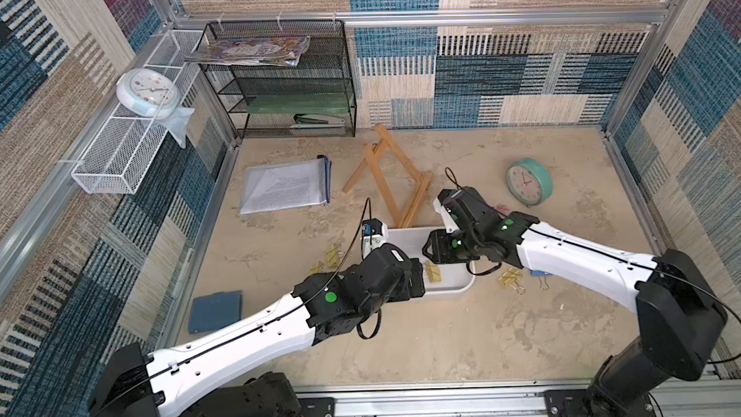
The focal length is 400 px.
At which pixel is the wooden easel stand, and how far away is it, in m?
(372, 152), 0.874 m
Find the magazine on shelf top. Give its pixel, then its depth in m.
(280, 50), 0.885 m
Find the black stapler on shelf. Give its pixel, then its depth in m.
(301, 121), 1.131 m
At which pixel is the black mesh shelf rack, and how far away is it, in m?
(261, 100), 1.116 m
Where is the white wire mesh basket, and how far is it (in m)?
(153, 93), 0.768 m
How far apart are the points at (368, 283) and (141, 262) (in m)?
0.577
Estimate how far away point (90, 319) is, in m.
0.709
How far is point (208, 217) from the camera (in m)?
1.095
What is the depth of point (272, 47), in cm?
90.9
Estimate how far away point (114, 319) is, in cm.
76.7
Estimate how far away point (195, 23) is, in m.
0.934
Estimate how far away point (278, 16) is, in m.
0.922
